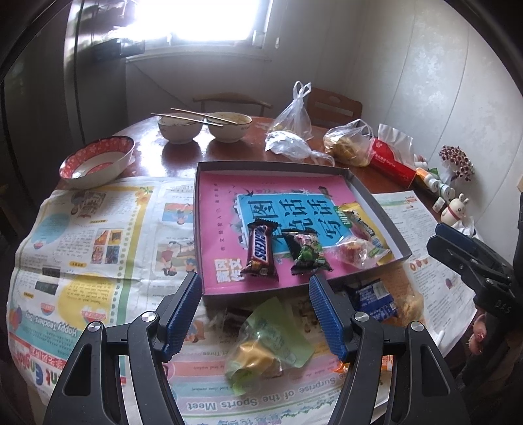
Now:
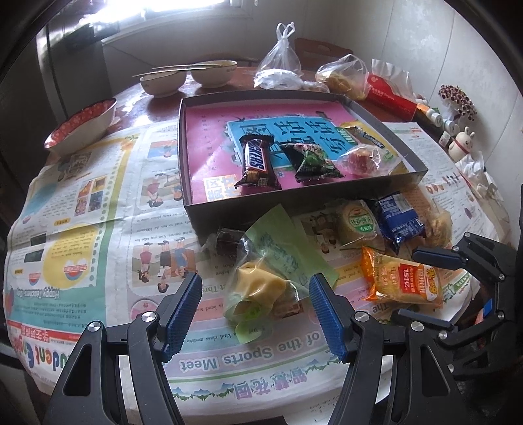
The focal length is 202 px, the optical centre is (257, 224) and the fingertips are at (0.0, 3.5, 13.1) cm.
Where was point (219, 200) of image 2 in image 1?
[228, 291]
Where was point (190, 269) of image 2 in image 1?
[199, 336]
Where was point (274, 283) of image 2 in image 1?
[265, 359]
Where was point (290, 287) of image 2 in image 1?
[276, 361]
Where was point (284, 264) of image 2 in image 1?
[274, 343]
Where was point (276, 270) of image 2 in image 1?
[267, 348]
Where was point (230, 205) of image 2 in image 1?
[237, 297]
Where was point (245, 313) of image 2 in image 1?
[240, 374]
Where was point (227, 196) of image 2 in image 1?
[234, 283]
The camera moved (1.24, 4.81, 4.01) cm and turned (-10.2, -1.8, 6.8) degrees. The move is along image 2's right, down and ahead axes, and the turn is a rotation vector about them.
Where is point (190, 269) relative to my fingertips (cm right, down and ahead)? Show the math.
Same point in image 1: (199, 336)
Lens distortion: too large to triangulate
Estimated depth ≈ 14.6 cm
Right of the camera ≈ -5.1 cm
Down from the camera ≈ 3.5 cm
Offset = (right, down, depth) - fingertips = (-5.1, 3.5, 14.6) - (0.0, 3.5, 13.1) = (-5.1, 0.0, 1.5) cm
Between the fingers? no
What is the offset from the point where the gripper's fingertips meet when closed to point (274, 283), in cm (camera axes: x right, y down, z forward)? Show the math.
Same point in image 1: (265, 359)
Lens distortion: too large to triangulate
Estimated depth ≈ 11.6 cm
Right of the camera = (x - centre x) * depth / focal length = (274 - 257) * 11.6 / 202 = 1.0 cm
Down from the camera = (y - centre y) * depth / focal length = (283 - 224) * 11.6 / 202 = 3.4 cm
Offset = (right, down, depth) - fingertips = (1.0, 3.4, 11.6) - (0.0, 3.5, 13.1) = (1.0, -0.1, -1.5) cm
Between the fingers? yes
